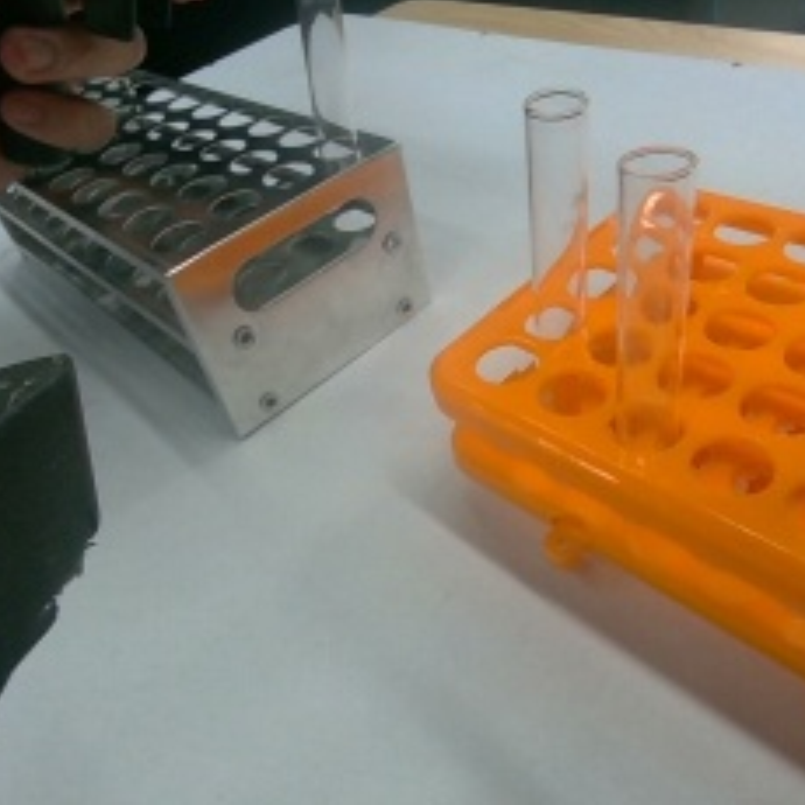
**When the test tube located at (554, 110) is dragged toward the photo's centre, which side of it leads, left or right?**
Left

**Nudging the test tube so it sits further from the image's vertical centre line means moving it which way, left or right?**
Right

